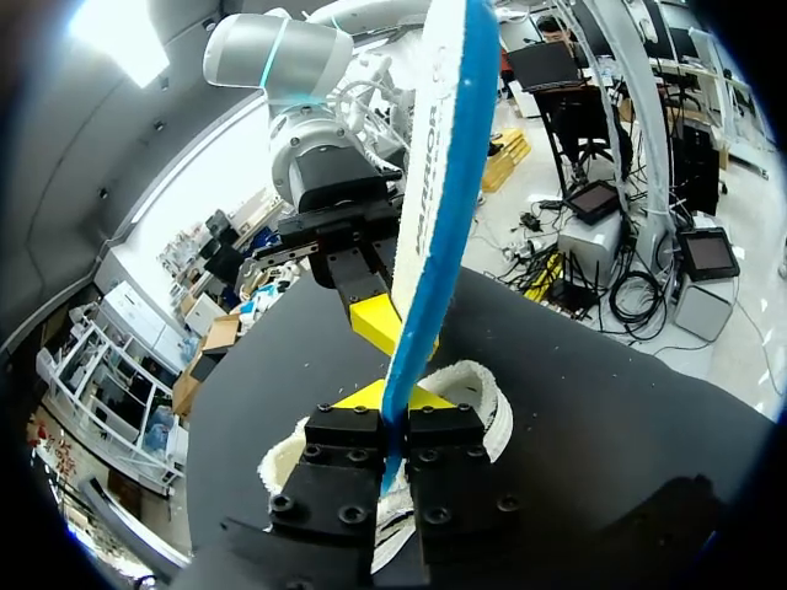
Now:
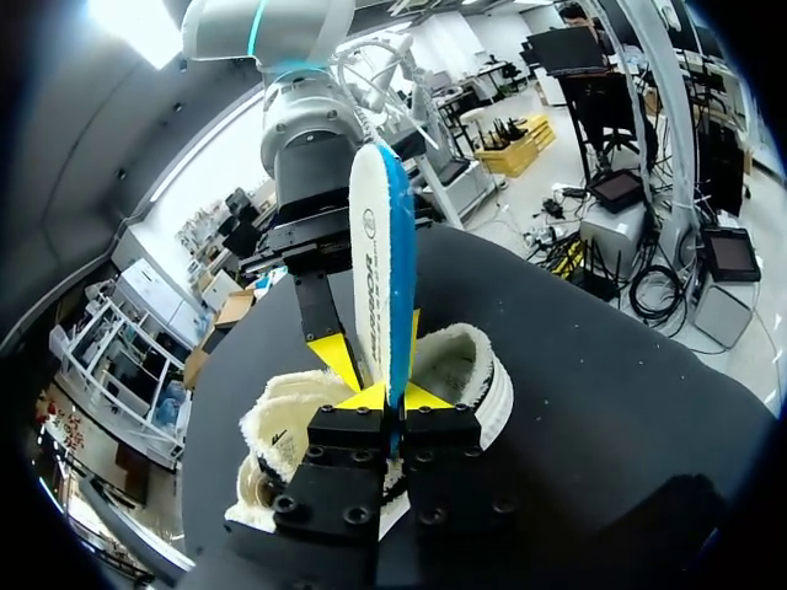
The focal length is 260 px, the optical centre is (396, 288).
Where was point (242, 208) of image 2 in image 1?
[223, 230]
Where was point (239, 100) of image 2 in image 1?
[218, 120]
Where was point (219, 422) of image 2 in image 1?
[223, 451]
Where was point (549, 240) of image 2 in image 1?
[527, 253]
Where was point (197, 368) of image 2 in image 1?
[186, 393]
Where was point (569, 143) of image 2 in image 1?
[545, 155]
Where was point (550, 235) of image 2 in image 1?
[528, 249]
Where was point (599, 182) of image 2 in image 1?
[575, 194]
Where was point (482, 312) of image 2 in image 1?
[474, 340]
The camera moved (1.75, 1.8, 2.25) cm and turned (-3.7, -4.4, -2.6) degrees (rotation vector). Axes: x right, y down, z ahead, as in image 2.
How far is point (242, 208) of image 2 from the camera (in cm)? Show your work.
Match in image 1: (223, 230)
Lens distortion: too large to triangulate
Depth ≈ 359.3 cm
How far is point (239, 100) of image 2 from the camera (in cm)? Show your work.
Match in image 1: (218, 120)
Lens distortion: too large to triangulate
Depth ≈ 288.5 cm
